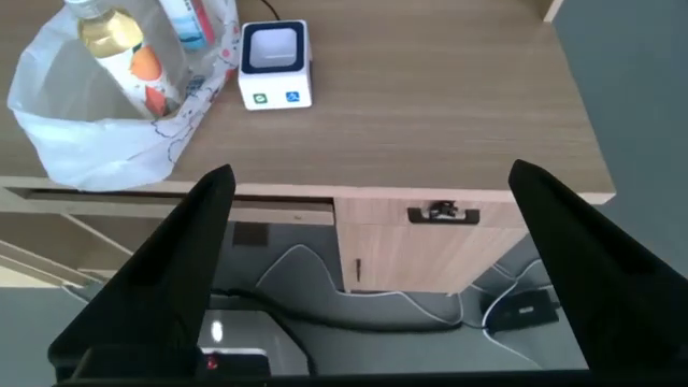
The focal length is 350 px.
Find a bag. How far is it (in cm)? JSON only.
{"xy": [109, 151], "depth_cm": 40.3}
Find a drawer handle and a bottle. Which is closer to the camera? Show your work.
Drawer handle: pixel (445, 214), depth ≈ 50.7 cm
Bottle: pixel (111, 33), depth ≈ 39.0 cm
Depths: 39.0 < 50.7
Answer: bottle
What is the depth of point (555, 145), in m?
0.48
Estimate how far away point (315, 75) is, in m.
0.55
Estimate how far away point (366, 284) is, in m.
0.93
